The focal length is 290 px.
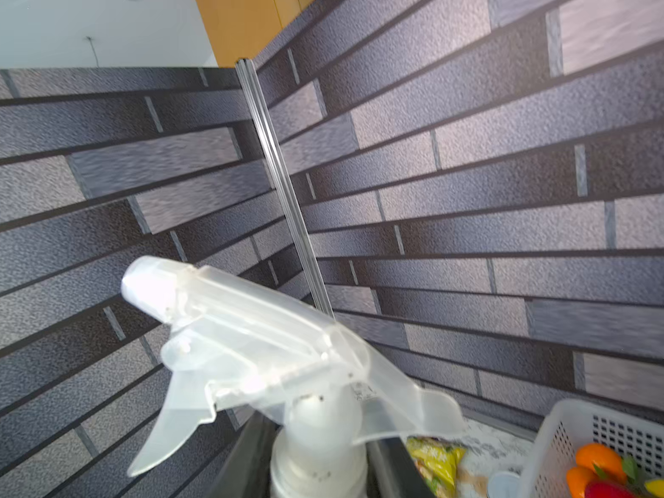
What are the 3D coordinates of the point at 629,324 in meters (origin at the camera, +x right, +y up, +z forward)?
(0.479, -0.115, 0.488)

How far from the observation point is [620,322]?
1.622 feet

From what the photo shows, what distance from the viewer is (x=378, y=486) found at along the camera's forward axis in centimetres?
7.7

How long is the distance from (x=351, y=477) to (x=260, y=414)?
3.0cm

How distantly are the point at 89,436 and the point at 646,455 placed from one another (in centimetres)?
98.3

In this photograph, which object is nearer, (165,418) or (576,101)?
(165,418)

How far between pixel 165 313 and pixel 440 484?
67.7 cm

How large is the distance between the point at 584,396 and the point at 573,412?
0.139ft

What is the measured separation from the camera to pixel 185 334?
0.272 feet

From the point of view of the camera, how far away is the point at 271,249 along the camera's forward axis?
834mm

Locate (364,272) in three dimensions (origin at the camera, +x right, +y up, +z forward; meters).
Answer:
(0.090, -0.063, 0.806)

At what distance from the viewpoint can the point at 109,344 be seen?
0.540 metres

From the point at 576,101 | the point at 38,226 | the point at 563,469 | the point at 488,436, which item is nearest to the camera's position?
the point at 576,101

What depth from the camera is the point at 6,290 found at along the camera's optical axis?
442mm

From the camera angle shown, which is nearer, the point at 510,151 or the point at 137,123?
the point at 510,151

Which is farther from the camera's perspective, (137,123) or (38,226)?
(137,123)

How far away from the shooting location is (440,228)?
0.625 meters

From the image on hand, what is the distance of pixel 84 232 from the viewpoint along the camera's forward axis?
51.8 centimetres

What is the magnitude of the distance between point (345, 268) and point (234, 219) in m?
0.340

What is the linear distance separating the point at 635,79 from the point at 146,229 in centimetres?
83.6

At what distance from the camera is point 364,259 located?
2.595 feet

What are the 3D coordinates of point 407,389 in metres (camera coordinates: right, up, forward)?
(0.022, -0.039, 0.086)

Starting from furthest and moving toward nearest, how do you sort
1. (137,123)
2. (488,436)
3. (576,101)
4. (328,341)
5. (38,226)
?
(488,436)
(137,123)
(38,226)
(576,101)
(328,341)
